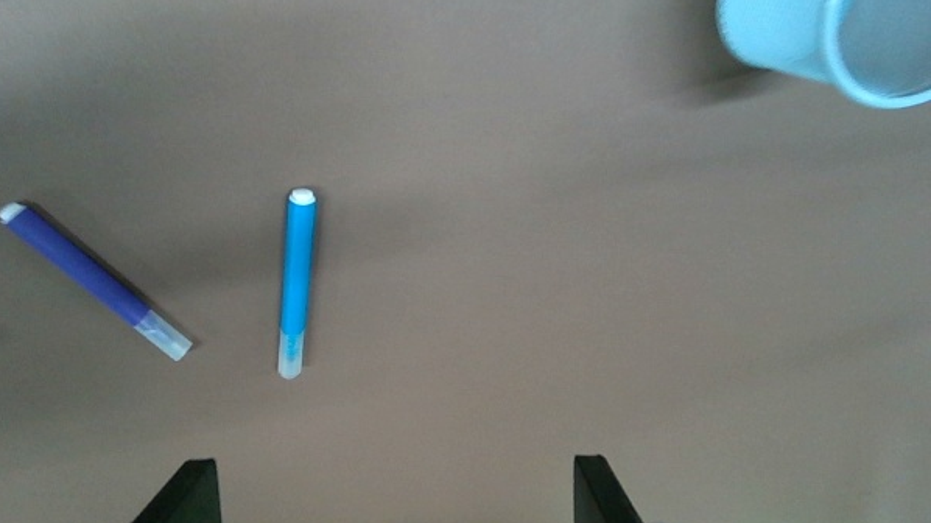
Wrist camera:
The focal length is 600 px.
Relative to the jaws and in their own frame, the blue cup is 17.6 cm to the right, 15.0 cm up and 10.3 cm forward.
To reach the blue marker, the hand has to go left.
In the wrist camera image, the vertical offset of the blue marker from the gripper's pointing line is 1.5 cm up.
